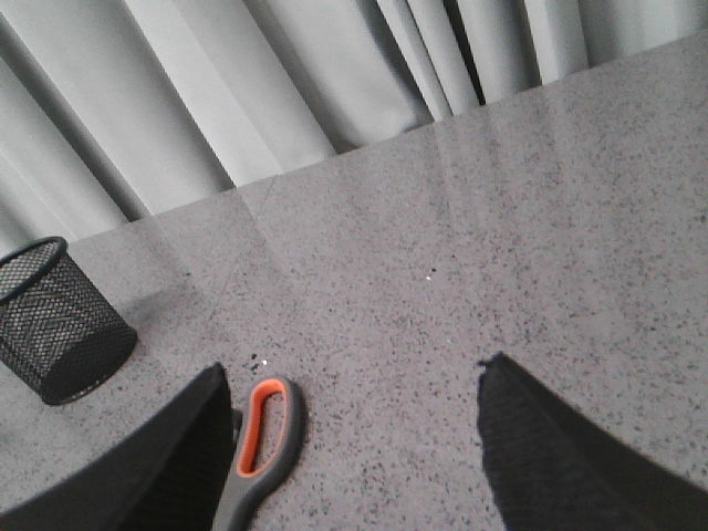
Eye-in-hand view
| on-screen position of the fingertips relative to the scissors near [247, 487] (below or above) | above |
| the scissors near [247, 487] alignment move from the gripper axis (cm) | left 5.3, down 12.8 |
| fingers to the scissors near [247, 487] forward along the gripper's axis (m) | 0.110 |
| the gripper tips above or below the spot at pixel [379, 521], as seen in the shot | above |
